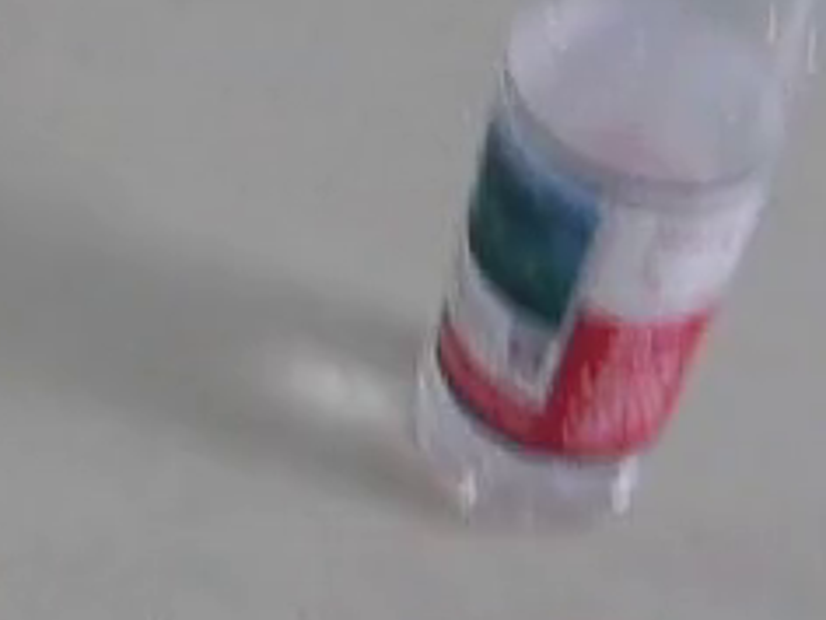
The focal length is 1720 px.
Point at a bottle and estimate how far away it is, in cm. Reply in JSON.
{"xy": [628, 197], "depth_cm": 38.1}
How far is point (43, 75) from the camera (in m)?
0.57
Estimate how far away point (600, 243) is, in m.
0.39
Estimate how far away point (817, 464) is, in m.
0.50
